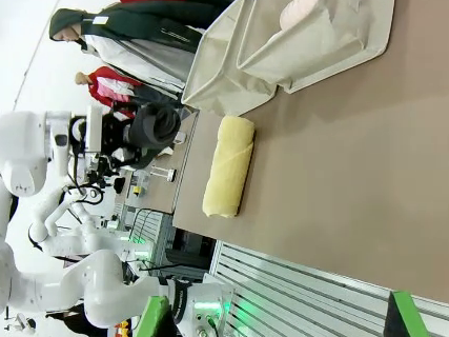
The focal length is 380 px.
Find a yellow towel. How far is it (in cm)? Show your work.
Position in the image: (224, 187)
Edges: (218, 214), (240, 117)
Apparent span = sqrt((240 - 218)**2 + (214 - 117)**2) = 99 px
Real span ~ 21.3 cm
Distance = focal length * real span / apparent span = 380 * 21.3 / 99 = 81.8 cm
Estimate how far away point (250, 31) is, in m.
0.698
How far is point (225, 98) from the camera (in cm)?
84.9
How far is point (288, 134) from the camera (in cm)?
70.5
